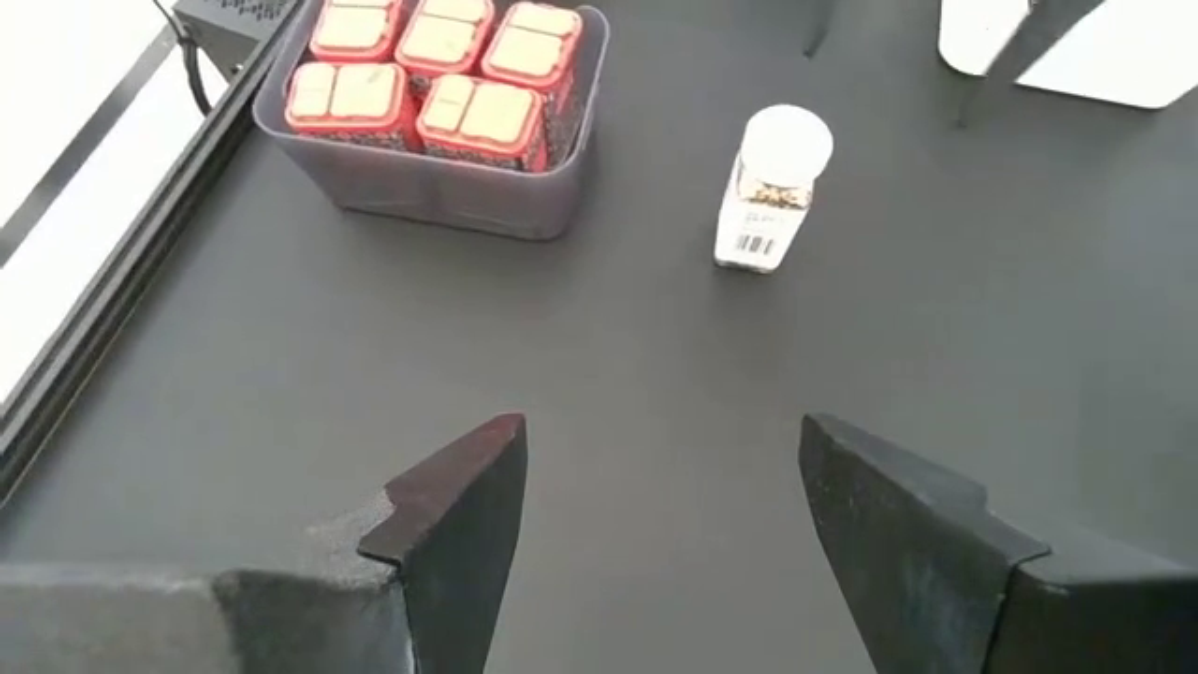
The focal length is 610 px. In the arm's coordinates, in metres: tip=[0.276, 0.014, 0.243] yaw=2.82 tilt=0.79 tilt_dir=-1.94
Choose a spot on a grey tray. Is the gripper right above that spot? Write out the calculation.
Grey tray: pixel (463, 195)
Going straight down, the gripper lands at: (605, 569)
Error right in the picture ≈ -0.089 m
Error up in the picture ≈ 0.212 m
Picture right, in the arm's axes = (cos(yaw), sin(yaw)) = (cos(2.82), sin(2.82)) = (-0.949, 0.316)
Picture up, in the arm's axes = (-sin(yaw), cos(yaw)) = (-0.316, -0.949)
Move = error right × picture right + error up × picture up = -0.089 × (-0.949, 0.316) + 0.212 × (-0.316, -0.949) = (0.017, -0.229) m
Target = tip + move = (0.276, 0.014) + (0.017, -0.229) = (0.293, -0.215) m
Distance to move = √(0.017² + (-0.229)²) = 0.230 m
Lined up (within 0.02 m)? 0.230 ≥ 0.02, so no
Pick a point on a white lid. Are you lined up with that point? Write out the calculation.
White lid: pixel (788, 137)
Going straight down, the gripper lands at: (605, 569)
Error right in the picture ≈ 0.092 m
Error up in the picture ≈ 0.199 m
Picture right, in the arm's axes = (cos(yaw), sin(yaw)) = (cos(2.82), sin(2.82)) = (-0.949, 0.316)
Picture up, in the arm's axes = (-sin(yaw), cos(yaw)) = (-0.316, -0.949)
Move = error right × picture right + error up × picture up = 0.092 × (-0.949, 0.316) + 0.199 × (-0.316, -0.949) = (-0.150, -0.160) m
Target = tip + move = (0.276, 0.014) + (-0.150, -0.160) = (0.126, -0.146) m
Distance to move = √((-0.150)² + (-0.160)²) = 0.219 m
Lined up (within 0.02 m)? 0.219 ≥ 0.02, so no
